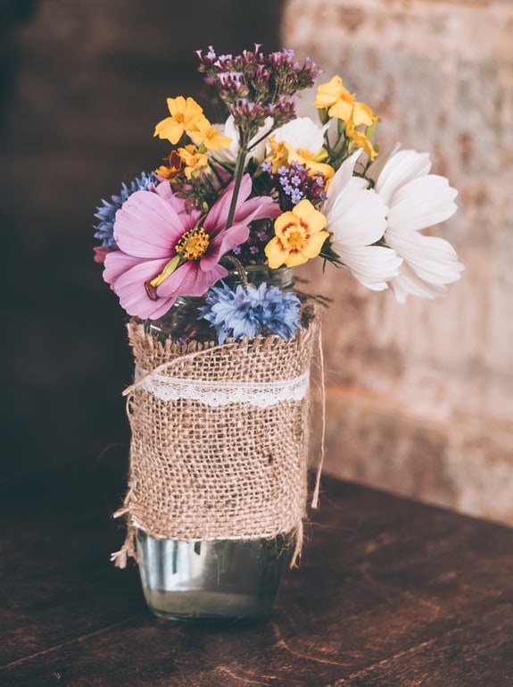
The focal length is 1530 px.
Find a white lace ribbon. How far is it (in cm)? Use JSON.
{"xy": [223, 389], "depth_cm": 63.6}
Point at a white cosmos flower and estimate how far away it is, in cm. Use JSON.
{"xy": [414, 216], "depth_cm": 63.3}
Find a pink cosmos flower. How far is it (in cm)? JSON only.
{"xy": [175, 246], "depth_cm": 62.1}
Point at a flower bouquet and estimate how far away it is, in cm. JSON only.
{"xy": [246, 313], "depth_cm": 61.4}
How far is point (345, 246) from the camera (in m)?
0.621
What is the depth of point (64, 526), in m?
0.757
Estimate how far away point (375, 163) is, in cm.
65.7
